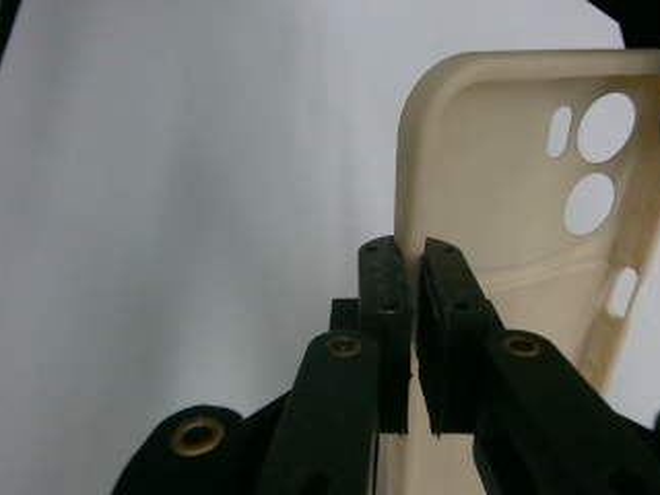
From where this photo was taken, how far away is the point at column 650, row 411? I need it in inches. 11.6 inches.
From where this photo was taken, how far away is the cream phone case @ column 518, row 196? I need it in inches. 4.9 inches.
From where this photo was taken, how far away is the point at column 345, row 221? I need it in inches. 8.8 inches.
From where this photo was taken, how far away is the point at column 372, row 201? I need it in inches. 9.3 inches.
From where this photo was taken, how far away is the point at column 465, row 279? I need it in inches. 3.2 inches.
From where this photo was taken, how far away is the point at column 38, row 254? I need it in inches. 6.2 inches.
